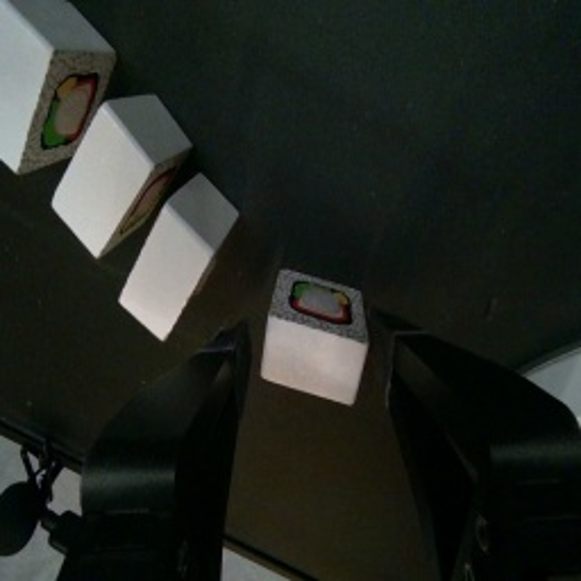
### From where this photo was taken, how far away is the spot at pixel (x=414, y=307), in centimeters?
approximately 15.3 cm

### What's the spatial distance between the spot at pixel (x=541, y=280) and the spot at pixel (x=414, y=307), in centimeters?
approximately 5.0 cm

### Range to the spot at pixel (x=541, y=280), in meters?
approximately 0.142 m

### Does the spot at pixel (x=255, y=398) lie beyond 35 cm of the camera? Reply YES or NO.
NO

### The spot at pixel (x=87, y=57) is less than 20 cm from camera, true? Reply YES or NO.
YES

